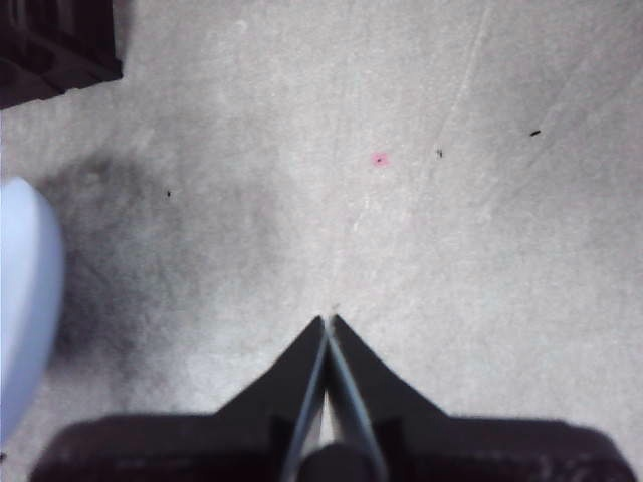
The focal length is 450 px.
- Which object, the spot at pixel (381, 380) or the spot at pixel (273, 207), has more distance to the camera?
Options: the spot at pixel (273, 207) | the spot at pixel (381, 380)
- the spot at pixel (273, 207)
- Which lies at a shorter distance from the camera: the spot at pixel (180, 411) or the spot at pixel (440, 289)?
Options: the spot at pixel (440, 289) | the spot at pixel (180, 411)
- the spot at pixel (440, 289)
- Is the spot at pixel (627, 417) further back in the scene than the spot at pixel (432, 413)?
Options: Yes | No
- Yes
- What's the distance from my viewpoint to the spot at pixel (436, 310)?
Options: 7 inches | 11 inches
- 11 inches
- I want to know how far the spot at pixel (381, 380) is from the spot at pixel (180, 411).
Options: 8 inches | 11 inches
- 11 inches
